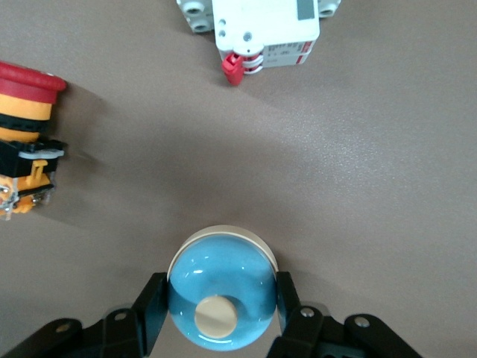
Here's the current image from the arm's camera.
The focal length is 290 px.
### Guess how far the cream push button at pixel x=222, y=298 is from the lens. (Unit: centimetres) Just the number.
13.0

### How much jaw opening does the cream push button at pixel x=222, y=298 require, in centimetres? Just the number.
1.9

